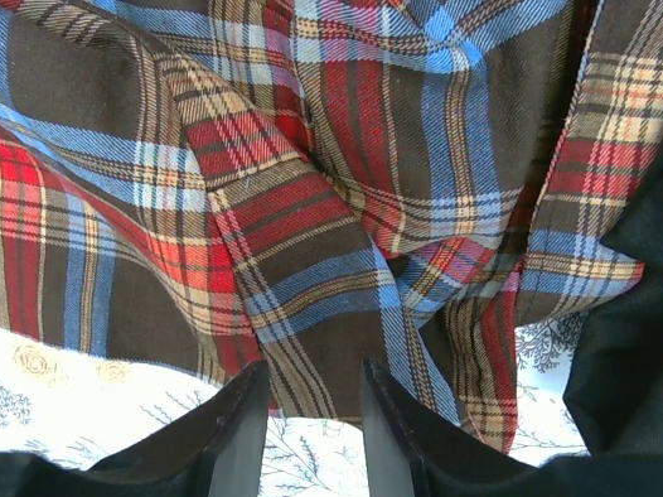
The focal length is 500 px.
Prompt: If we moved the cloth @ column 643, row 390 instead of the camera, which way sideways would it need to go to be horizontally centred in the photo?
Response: Left

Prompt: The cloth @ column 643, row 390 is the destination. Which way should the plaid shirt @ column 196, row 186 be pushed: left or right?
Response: Right

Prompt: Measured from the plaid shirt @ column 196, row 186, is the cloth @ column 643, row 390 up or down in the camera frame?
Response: Down

